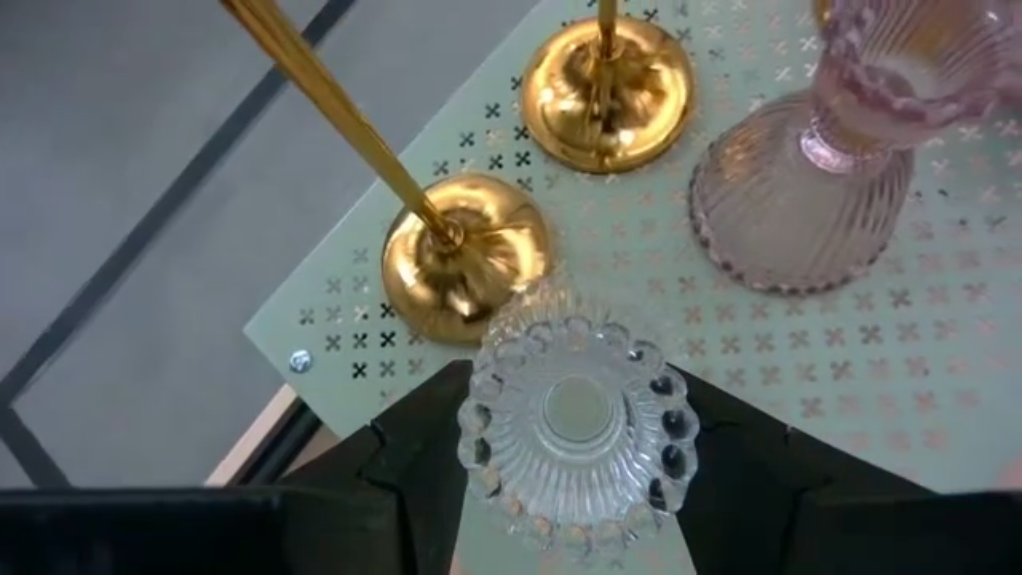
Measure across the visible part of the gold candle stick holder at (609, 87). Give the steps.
Actual span: about 6.4 cm
Edges: (549, 153), (668, 34)
Apparent span = sqrt((668 - 549)^2 + (153 - 34)^2) = 168 px
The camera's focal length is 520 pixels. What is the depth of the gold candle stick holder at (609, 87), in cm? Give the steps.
Depth = focal length * actual span / apparent span = 520 * 6.4 / 168 = 19.8 cm
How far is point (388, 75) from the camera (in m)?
1.468
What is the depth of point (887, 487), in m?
0.057
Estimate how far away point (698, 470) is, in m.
0.081
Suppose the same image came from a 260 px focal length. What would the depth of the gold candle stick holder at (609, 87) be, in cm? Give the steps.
Depth = focal length * actual span / apparent span = 260 * 6.4 / 168 = 9.9 cm
